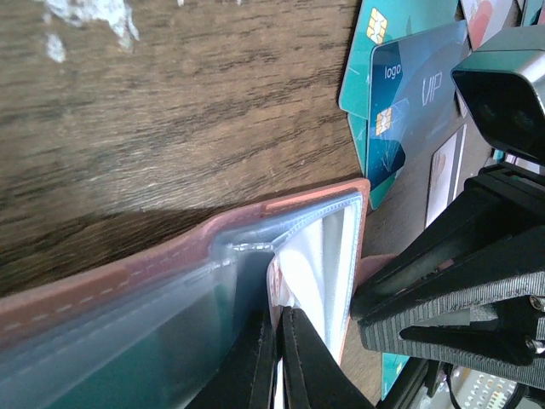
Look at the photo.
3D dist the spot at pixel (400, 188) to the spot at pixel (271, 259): 0.100 metres
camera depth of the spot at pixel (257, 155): 0.086 metres
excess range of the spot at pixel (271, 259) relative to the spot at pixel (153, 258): 0.020 metres
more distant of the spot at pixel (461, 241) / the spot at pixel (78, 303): The spot at pixel (461, 241)
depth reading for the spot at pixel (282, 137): 0.091 metres
